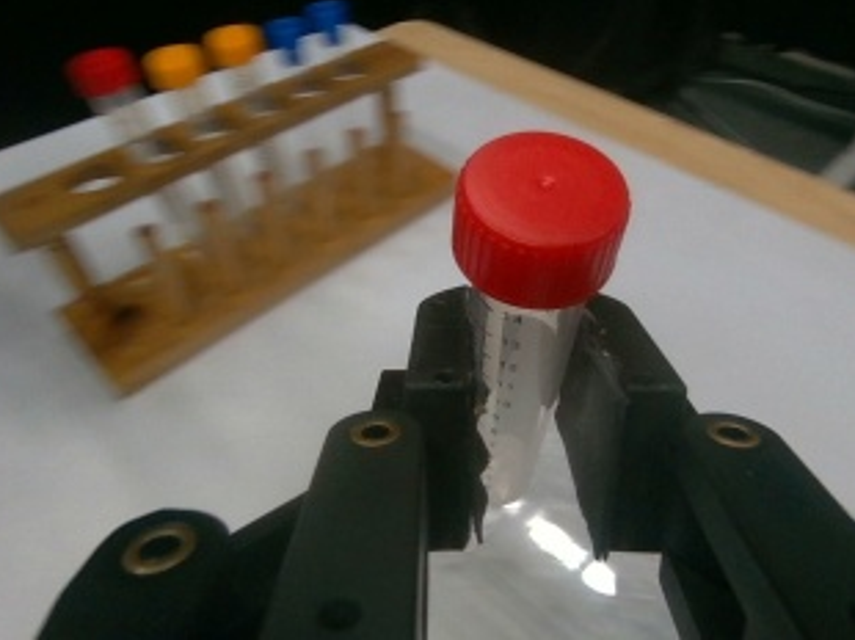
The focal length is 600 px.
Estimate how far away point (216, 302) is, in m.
0.32
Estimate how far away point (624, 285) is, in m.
0.35
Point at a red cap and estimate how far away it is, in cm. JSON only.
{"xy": [544, 205], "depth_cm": 5.7}
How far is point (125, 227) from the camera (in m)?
0.38
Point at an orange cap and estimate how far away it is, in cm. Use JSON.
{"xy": [175, 64], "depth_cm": 26.5}
